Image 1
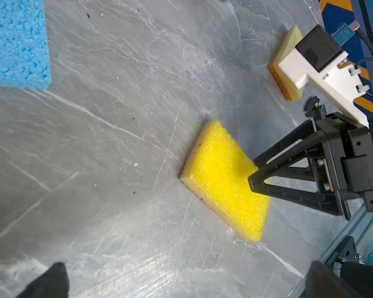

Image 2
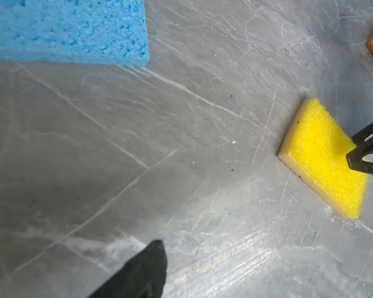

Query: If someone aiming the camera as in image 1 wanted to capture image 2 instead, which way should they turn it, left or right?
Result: Left.
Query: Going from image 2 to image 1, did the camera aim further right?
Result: Yes.
